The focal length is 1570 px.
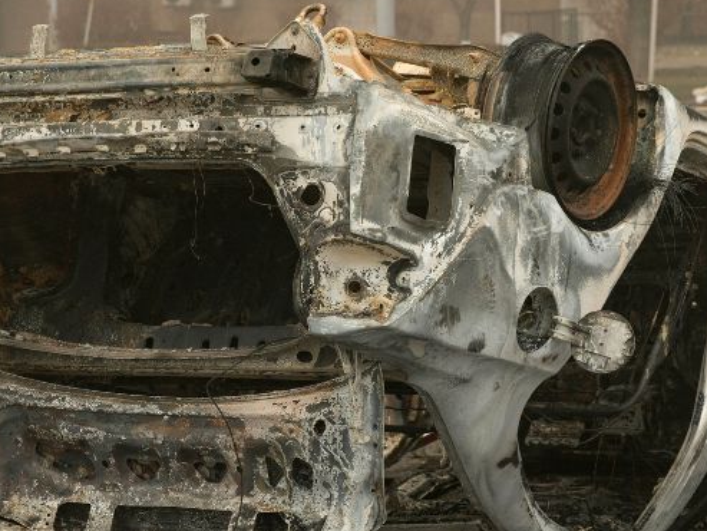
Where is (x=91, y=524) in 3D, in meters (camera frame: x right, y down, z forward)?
(-0.69, 0.69, 4.23)

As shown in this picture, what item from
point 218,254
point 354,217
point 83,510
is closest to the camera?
point 354,217

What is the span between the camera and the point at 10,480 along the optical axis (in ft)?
14.4

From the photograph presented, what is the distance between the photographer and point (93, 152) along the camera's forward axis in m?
3.88

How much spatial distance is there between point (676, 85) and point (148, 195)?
27.4 metres

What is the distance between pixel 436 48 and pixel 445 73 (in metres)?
0.09

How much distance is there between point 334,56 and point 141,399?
102 cm

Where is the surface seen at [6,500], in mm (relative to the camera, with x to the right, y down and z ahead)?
(-941, 640, 4376)

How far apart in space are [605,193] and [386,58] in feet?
2.32

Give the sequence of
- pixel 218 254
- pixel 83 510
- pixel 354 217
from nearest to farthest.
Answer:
pixel 354 217 < pixel 83 510 < pixel 218 254

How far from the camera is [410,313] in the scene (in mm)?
3636

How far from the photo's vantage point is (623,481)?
5.37 m

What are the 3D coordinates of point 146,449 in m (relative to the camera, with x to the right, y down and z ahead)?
(-0.54, 0.48, 4.17)

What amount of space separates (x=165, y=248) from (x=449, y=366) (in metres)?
1.51

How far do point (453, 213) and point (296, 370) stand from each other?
1.97 feet

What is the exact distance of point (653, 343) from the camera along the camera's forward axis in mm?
5174

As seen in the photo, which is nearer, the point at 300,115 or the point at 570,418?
the point at 300,115

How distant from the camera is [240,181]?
452cm

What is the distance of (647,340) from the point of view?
207 inches

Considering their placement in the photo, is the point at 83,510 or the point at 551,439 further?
the point at 551,439

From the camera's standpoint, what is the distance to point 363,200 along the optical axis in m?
3.63

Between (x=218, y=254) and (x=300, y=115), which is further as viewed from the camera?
(x=218, y=254)

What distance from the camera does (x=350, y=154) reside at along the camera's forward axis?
3.63 m
